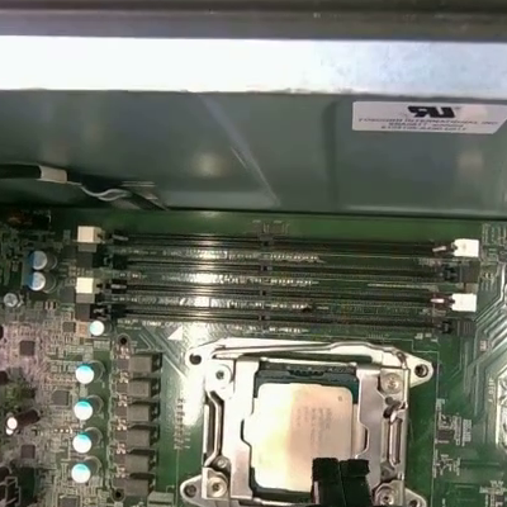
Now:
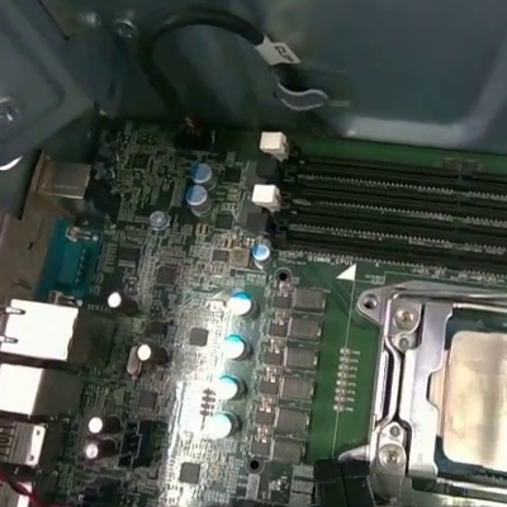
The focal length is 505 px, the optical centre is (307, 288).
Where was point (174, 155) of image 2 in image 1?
[17, 236]
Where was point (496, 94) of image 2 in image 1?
[265, 188]
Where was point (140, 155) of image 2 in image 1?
out of view
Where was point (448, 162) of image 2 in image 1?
[256, 225]
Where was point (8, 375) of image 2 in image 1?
out of view
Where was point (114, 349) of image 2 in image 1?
out of view
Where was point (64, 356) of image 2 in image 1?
out of view
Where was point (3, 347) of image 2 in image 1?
out of view
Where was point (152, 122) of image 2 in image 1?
out of view
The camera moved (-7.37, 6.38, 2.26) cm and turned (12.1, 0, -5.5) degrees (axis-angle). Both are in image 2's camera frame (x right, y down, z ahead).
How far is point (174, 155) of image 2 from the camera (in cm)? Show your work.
Match in image 1: (17, 236)
Lens distortion: small
Corrected for the turn = (17, 236) rotated by (-12.1, 0, 5.5) degrees = (20, 315)
Disparity in y = 315 - 155 = 160 px
Pixels from centre = 315 - 288 = 27 px
Depth = (focal length × move down - pixels from centre × move ahead) / disparity = (505 × 6.38 - 27 × 2.26) / 160 = (3221.9 - 61.02) / 160 = 3160.88 / 160 = 19.8 cm
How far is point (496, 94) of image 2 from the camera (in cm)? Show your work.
Match in image 1: (265, 188)
Lens distortion: small
Corrected for the turn = (265, 188) rotated by (-12.1, 0, 5.5) degrees = (270, 292)
Disparity in x = 270 - 496 = -226 px
Pixels from centre = 270 - 307 = -37 px
Depth = (focal length × move right - pixels from centre × move ahead) / disparity = (505 × (-7.37) - (-37) × 2.26) / (-226) = (-3721.85 - (-83.62)) / (-226) = -3638.23 / (-226) = 16.1 cm
